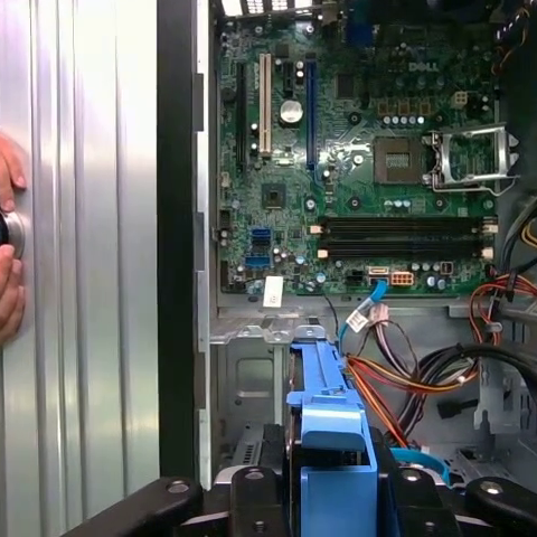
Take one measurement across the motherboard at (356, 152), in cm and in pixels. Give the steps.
Actual size ≈ 22.5 cm
Endpoints: (355, 292), (357, 37)
Apparent size = sqrt((357 - 355)^2 + (292 - 37)^2) = 255 px
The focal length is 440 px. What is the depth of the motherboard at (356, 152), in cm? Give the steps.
Depth = focal length * actual size / apparent size = 440 * 22.5 / 255 = 38.8 cm
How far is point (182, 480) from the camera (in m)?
0.106
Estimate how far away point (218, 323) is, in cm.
34.2
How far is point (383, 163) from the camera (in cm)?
38.7
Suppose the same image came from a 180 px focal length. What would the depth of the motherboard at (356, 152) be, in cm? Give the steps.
Depth = focal length * actual size / apparent size = 180 * 22.5 / 255 = 15.9 cm
